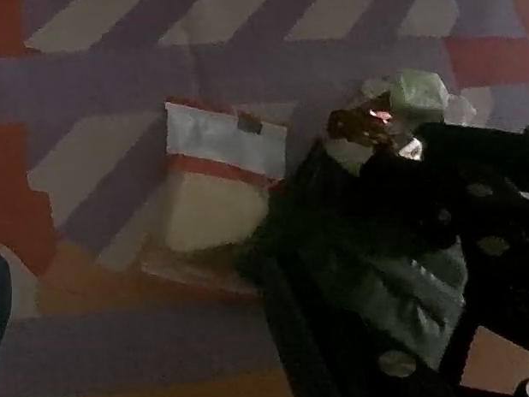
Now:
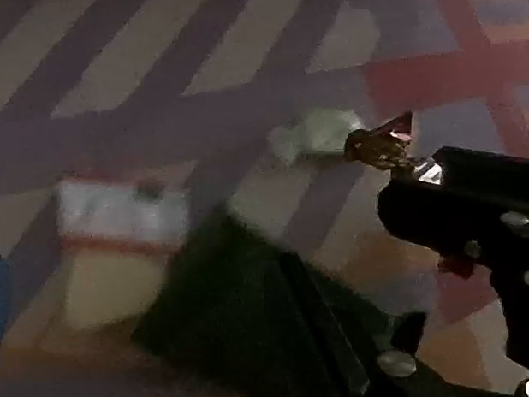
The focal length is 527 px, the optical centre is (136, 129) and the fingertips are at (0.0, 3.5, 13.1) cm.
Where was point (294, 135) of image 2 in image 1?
[386, 89]
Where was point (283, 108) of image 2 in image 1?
[375, 64]
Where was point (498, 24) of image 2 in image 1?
out of view
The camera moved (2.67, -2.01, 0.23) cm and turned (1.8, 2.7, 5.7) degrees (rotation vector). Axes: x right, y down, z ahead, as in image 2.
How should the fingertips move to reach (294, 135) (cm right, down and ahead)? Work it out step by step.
Match in image 1: (386, 89)
Lens distortion: too large to triangulate
Estimated depth ≈ 19.0 cm
Right of the camera = (x - centre x) * depth / focal length = (294 - 136) * 19.0 / 527 = 5.7 cm
Down from the camera = (y - centre y) * depth / focal length = (135 - 129) * 19.0 / 527 = 0.2 cm
From the fingertips = (right, down, depth) - fingertips = (5.7, 0.2, 19.0) - (0.0, 3.5, 13.1) = (5.7, -3.3, 5.9) cm
Between the fingers? no
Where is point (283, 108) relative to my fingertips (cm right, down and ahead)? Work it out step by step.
Match in image 1: (375, 64)
Lens distortion: too large to triangulate
Estimated depth ≈ 19.7 cm
Right of the camera = (x - centre x) * depth / focal length = (283 - 136) * 19.7 / 527 = 5.5 cm
Down from the camera = (y - centre y) * depth / focal length = (108 - 129) * 19.7 / 527 = -0.8 cm
From the fingertips = (right, down, depth) - fingertips = (5.5, -0.8, 19.7) - (0.0, 3.5, 13.1) = (5.5, -4.3, 6.6) cm
Between the fingers? no
